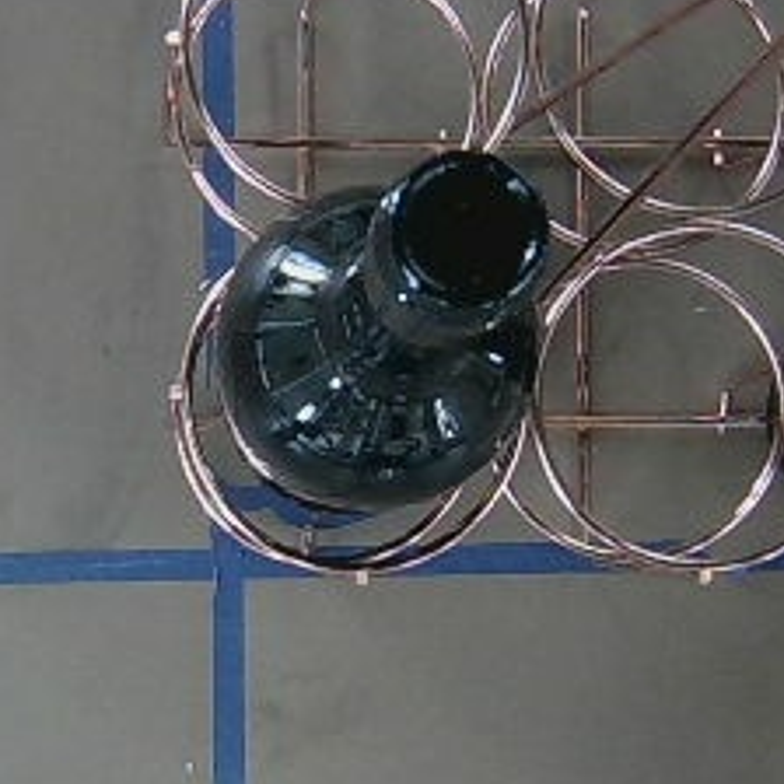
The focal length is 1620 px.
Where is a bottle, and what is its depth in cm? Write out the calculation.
Location: (428, 400)
Edges: (343, 194), (449, 487)
Size in the image = sqrt((449 - 343)**2 + (487 - 194)**2) = 312 px
Actual size ~ 6.7 cm
Distance = focal length * actual size / size in the image = 1620 * 6.7 / 312 = 34.8 cm
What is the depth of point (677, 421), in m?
0.512
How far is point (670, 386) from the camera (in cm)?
51.5
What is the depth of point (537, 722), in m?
0.515
